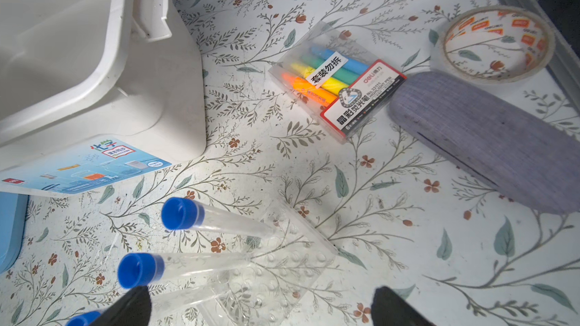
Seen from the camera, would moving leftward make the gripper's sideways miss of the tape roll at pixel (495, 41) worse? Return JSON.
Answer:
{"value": "yes"}
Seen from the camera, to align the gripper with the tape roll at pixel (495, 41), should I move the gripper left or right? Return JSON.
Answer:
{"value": "right"}
